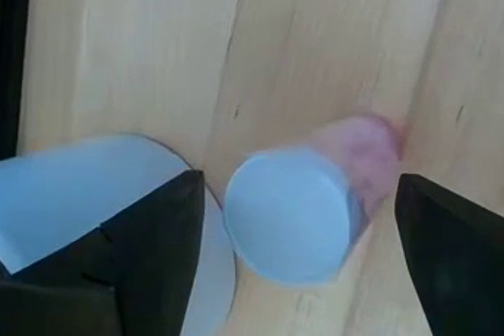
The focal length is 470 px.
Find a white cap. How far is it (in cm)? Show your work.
Position in the image: (292, 212)
Opposite edges: (224, 216), (361, 216)
Span in the image = 361 − 224 = 137 px
Physical span ≈ 2.9 cm
Depth = focal length × physical span / span in the image = 470 × 2.9 / 137 = 9.9 cm
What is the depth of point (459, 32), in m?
0.130
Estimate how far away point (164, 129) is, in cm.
18.2
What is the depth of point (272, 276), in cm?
9.7
